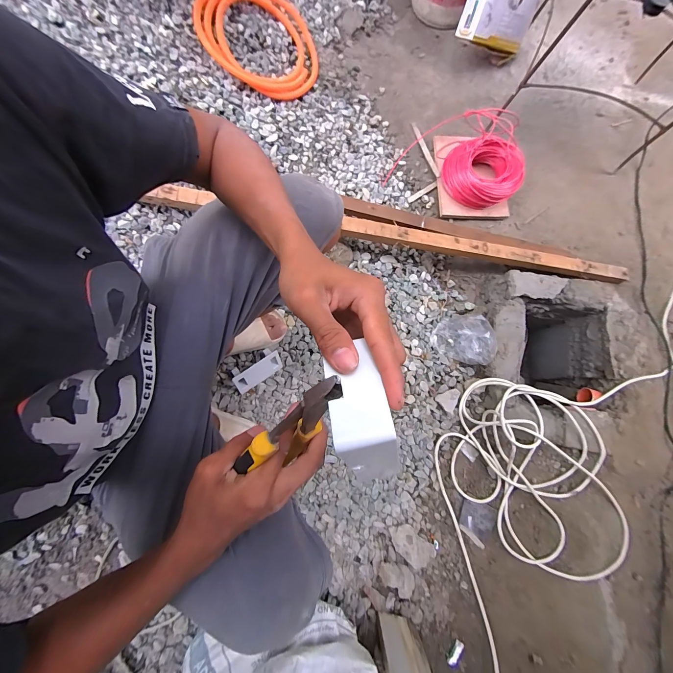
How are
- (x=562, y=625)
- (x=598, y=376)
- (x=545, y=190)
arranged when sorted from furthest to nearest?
(x=545, y=190) → (x=598, y=376) → (x=562, y=625)

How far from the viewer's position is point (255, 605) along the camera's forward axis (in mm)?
265

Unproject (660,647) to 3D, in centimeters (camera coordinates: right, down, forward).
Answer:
(78.2, 75.3, 68.9)

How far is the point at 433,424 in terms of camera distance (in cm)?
79.5

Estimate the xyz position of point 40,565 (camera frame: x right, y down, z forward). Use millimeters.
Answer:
(-607, 469, 584)

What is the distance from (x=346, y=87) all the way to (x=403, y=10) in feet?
1.462

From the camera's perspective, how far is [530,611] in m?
0.692

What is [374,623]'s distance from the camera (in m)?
0.686

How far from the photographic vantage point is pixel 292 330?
0.761m

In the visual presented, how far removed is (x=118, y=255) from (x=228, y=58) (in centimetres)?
110.7

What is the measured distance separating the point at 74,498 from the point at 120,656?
1.897 feet

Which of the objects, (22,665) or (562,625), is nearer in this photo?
(22,665)

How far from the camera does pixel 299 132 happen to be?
978 mm

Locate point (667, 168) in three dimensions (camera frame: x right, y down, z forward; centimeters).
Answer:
(115.6, -58.7, 99.3)

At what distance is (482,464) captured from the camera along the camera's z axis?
0.787 metres

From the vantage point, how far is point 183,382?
383mm

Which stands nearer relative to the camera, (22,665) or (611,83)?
(22,665)

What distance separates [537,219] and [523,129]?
33.6 cm

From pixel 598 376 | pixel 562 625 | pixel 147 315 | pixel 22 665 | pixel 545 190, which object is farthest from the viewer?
pixel 545 190

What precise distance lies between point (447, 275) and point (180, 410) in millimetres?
842

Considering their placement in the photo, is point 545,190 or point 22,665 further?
point 545,190

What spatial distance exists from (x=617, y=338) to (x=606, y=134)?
2.505ft

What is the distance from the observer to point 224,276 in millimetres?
403
